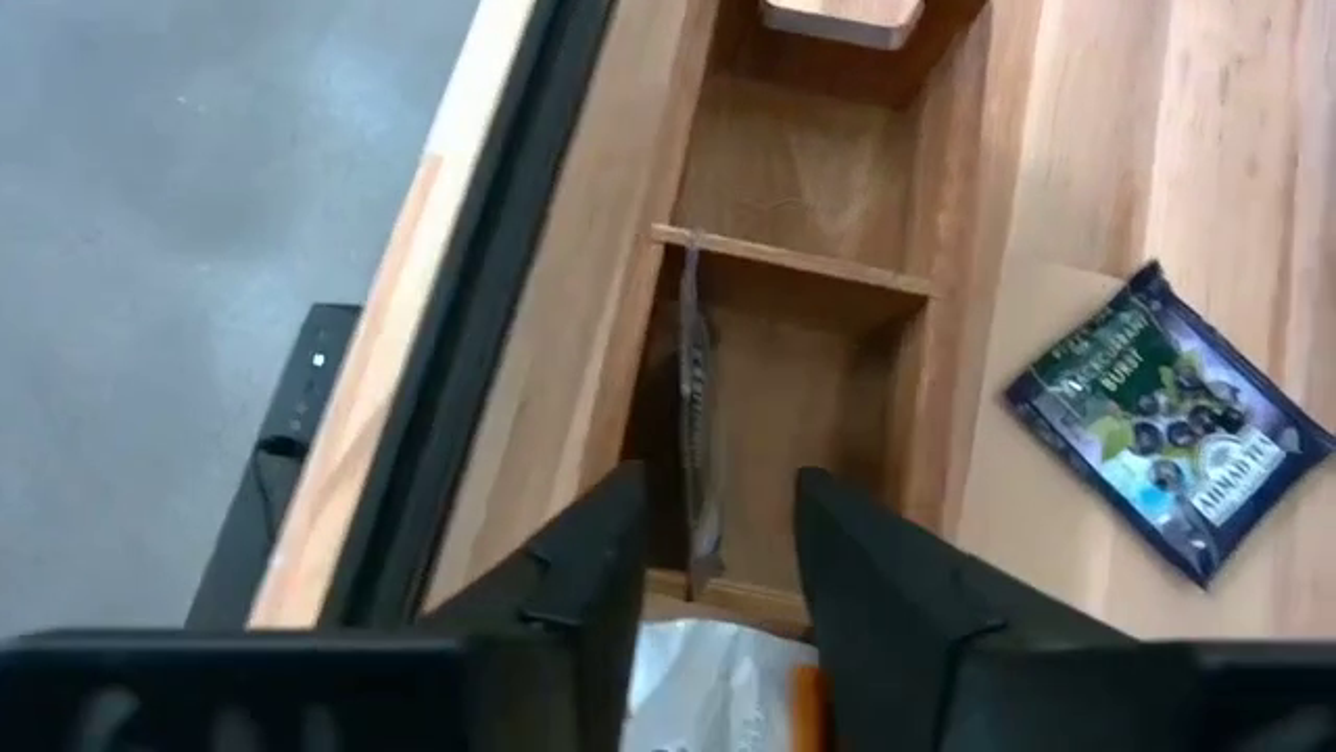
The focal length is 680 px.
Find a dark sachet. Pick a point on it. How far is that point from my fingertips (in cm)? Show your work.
Where the fingertips would meet: pixel (735, 500), depth: about 11.0 cm
Dark sachet: pixel (1142, 397), depth: about 19.6 cm
Ahead = object depth - fingertip depth = 19.6 - 11.0 = 8.6 cm
Right of the fingertips: about 12.8 cm
Down from the fingertips: about -1.4 cm
Straight-line distance = sqrt(ahead^2 + right^2 + down^2) = sqrt(8.6^2 + 12.8^2 + (-1.4)^2) = 15.5 cm
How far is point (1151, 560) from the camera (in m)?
0.19
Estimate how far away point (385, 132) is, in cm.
110.2
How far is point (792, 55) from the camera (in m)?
0.20
